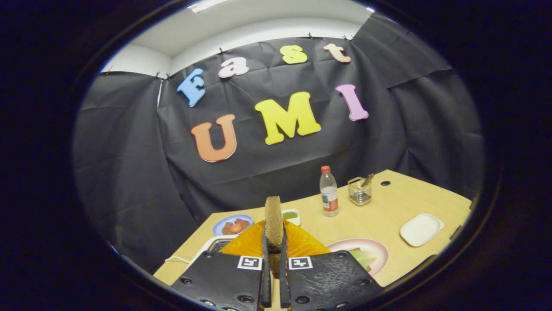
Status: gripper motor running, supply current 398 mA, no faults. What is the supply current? The supply current is 398 mA.
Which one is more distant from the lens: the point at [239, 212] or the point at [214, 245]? the point at [239, 212]
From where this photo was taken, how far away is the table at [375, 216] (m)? approximately 0.366 meters
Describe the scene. A gripper with black plates and orange fins reaches over a light wooden table holding plates, a clear bottle with a red cap, a glass container and a white dish. Behind the table hangs a black cloth with colourful letters spelling "Fast UMI". The view is a round fisheye image with dark edges.
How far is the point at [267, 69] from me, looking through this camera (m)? approximately 0.801 meters
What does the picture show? It shows a fisheye view of a gripper over a wooden table with dishes and a bottle, in front of a black curtain with colourful letters.
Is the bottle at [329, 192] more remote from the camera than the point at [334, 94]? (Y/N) N
